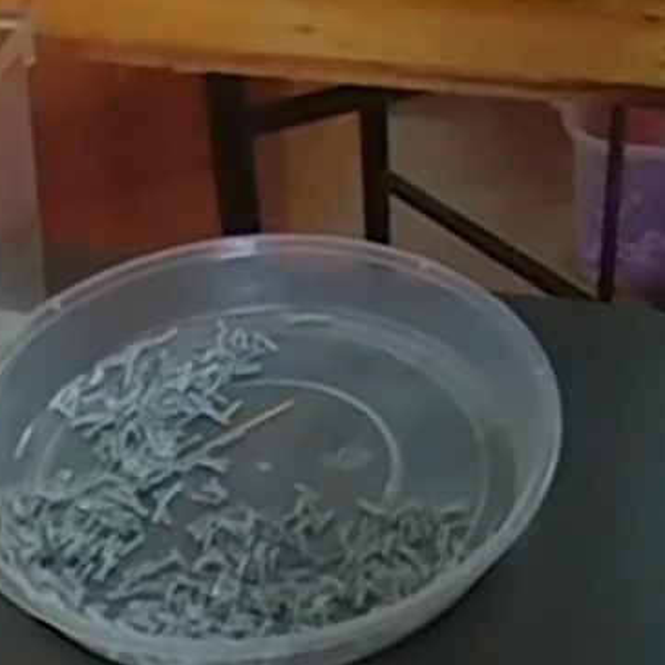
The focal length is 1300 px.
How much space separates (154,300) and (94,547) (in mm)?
140

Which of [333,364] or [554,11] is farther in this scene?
[554,11]

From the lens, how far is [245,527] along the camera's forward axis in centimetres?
51.6

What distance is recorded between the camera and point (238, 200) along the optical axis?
1.247m

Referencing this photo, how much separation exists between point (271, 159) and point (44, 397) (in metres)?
1.328

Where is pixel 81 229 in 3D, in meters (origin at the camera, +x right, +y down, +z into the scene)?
(-0.267, -0.111, 1.401)

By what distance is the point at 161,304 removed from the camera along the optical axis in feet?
2.011

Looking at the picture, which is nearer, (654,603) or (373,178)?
(654,603)

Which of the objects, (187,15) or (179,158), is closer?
(187,15)

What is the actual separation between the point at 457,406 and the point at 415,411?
0.061 feet

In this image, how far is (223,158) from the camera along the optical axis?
120.7 centimetres

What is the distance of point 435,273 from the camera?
1.941 feet

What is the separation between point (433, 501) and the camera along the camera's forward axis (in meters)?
0.519

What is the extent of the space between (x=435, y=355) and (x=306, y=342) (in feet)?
0.201

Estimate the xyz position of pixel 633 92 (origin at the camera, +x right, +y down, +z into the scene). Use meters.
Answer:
(0.201, -0.160, 0.850)

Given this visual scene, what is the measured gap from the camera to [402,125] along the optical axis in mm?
1908

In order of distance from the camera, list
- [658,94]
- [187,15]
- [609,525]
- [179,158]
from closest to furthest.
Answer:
1. [609,525]
2. [658,94]
3. [187,15]
4. [179,158]

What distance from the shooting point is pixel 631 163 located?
181.4 centimetres

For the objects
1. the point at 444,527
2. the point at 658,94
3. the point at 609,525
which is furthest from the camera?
the point at 658,94

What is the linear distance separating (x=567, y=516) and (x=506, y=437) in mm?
46

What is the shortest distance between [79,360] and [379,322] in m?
0.138

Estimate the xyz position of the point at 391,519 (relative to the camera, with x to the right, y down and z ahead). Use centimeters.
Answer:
(2.3, 7.3, 51.5)

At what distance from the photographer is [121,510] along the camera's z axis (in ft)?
1.717
